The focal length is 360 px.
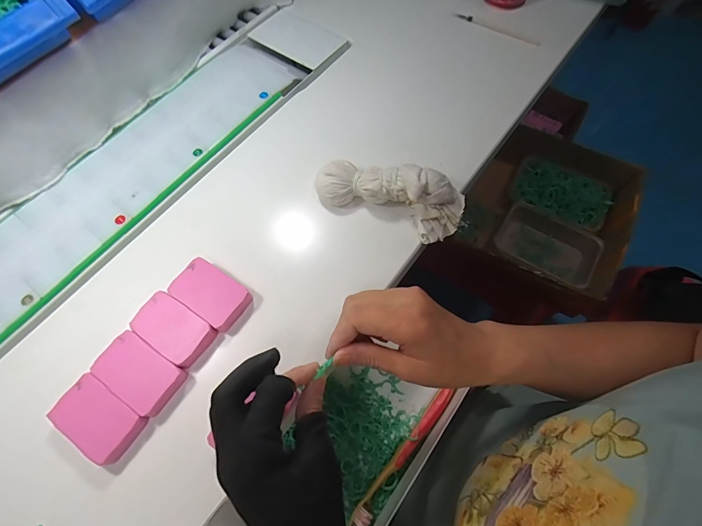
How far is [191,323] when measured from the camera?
1.114ft

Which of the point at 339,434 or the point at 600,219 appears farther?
the point at 600,219

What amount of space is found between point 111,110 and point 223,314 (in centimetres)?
30.5

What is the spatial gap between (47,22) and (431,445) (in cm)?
56.8

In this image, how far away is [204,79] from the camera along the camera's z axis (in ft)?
1.593

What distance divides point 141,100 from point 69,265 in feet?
0.758

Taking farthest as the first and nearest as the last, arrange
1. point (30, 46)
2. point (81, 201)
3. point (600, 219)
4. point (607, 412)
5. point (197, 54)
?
point (600, 219) > point (197, 54) > point (81, 201) > point (30, 46) > point (607, 412)

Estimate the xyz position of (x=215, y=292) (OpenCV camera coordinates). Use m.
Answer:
(-0.129, 0.028, 0.348)

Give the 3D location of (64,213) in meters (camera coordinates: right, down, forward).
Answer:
(-0.316, -0.055, 0.403)

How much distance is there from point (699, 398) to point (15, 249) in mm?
577

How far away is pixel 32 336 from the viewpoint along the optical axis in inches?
13.94

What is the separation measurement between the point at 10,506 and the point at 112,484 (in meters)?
0.083

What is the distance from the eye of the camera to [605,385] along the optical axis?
0.940ft

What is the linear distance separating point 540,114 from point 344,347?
135.7 centimetres

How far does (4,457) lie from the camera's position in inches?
12.45

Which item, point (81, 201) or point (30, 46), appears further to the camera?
point (81, 201)

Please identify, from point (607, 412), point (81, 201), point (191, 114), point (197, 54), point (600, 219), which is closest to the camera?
point (607, 412)

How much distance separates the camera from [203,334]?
33.6 cm

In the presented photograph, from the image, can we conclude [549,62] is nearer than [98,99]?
No

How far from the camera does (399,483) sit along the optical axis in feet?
1.286

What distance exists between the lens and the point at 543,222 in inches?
26.24

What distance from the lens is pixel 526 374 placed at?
27.6cm

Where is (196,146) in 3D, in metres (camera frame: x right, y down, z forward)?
(-0.185, -0.140, 0.438)
